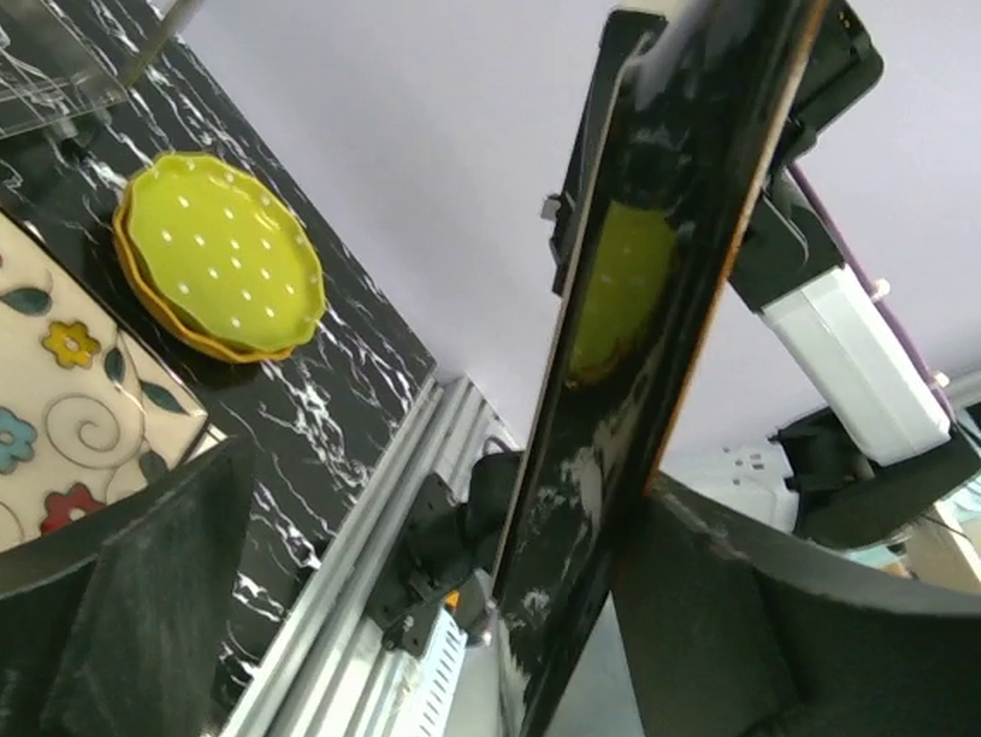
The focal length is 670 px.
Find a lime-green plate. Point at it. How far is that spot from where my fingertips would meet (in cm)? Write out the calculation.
Where the fingertips would meet: pixel (424, 451), depth ≈ 14.9 cm
Lime-green plate: pixel (226, 253), depth ≈ 59.3 cm
Forward = object depth - fingertip depth = 59.3 - 14.9 = 44.4 cm
Right of the fingertips ≈ -18.1 cm
Down from the fingertips ≈ -11.7 cm
Distance = sqrt(forward^2 + right^2 + down^2) = sqrt(44.4^2 + (-18.1)^2 + (-11.7)^2) = 49.4 cm
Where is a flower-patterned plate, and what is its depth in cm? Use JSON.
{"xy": [30, 414], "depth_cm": 37.6}
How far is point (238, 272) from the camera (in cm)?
59.3
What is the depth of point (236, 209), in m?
0.626
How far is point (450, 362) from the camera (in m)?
0.892
